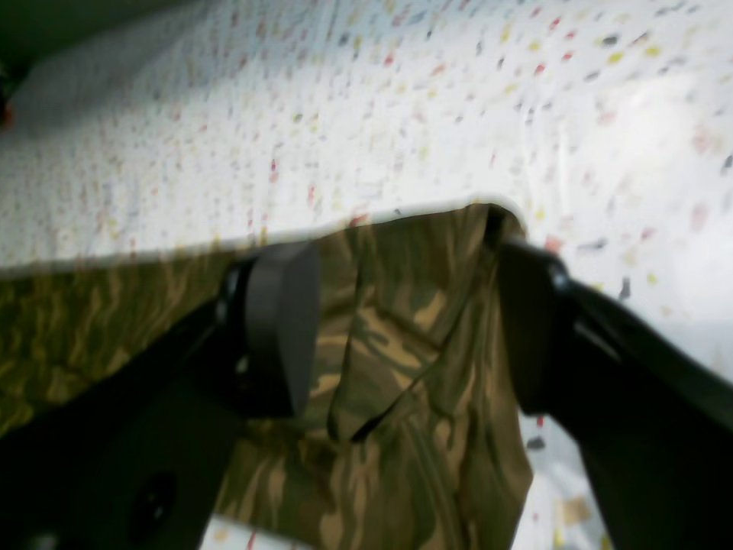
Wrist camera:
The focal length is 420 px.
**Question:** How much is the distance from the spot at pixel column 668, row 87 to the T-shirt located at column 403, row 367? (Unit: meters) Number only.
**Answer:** 0.292

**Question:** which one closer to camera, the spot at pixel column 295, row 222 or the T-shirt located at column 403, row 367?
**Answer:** T-shirt located at column 403, row 367

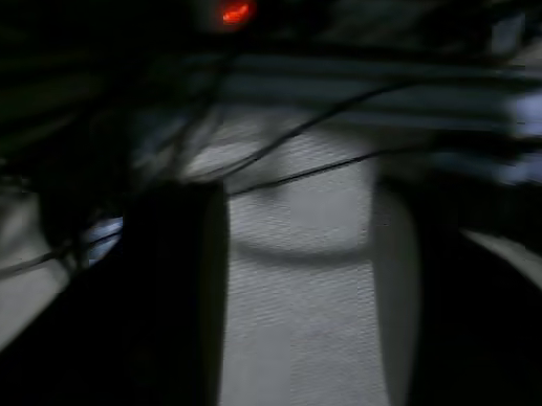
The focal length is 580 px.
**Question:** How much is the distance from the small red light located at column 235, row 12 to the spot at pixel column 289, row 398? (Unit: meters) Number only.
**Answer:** 0.566

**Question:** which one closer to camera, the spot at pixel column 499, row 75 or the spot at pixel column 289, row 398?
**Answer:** spot at pixel column 499, row 75

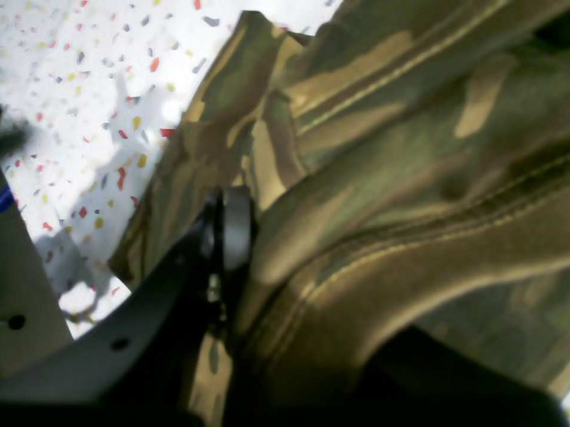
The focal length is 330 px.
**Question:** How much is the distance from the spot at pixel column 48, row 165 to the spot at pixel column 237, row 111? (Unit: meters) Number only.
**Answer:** 0.244

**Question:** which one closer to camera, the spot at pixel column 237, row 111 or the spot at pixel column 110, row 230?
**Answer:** spot at pixel column 237, row 111

